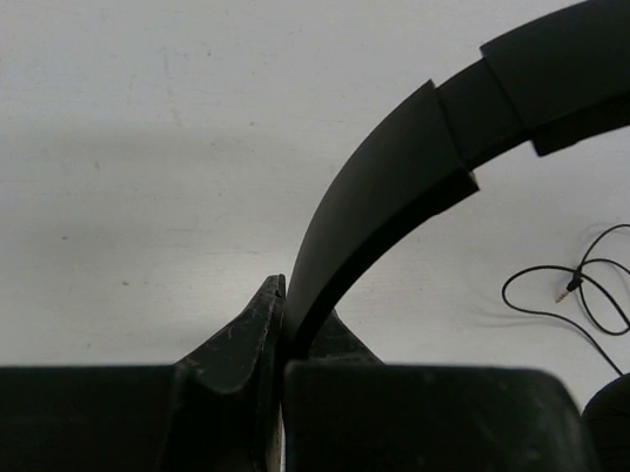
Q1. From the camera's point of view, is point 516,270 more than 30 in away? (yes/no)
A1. no

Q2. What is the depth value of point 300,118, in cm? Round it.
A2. 36 cm

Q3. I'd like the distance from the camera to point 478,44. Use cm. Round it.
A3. 43 cm

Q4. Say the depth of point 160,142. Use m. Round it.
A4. 0.32 m

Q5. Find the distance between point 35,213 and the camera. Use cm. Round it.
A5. 29 cm

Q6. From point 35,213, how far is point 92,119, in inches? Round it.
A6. 3 in

